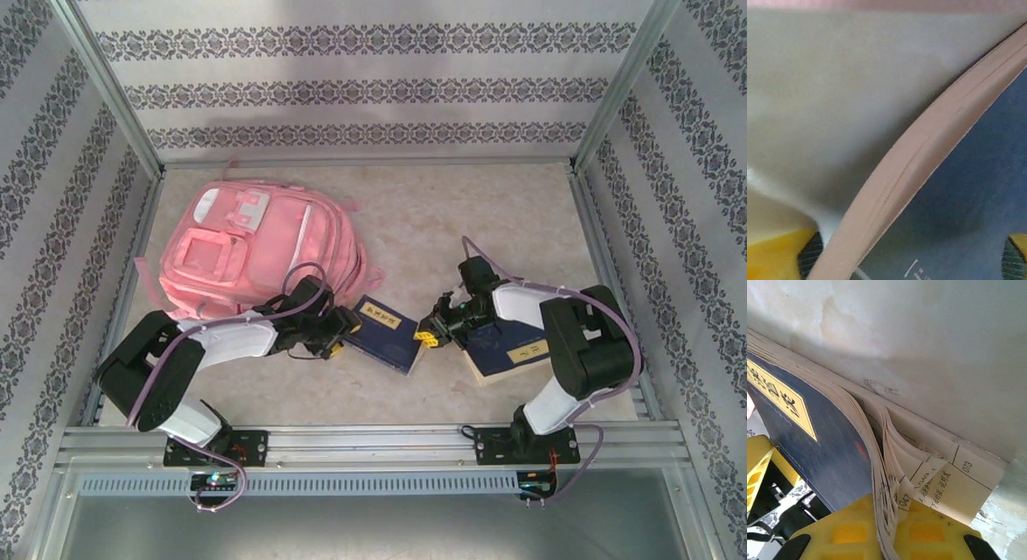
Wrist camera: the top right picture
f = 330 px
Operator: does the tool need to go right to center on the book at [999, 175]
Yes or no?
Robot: yes
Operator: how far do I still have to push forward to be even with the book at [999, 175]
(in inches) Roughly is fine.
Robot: roughly 1 in
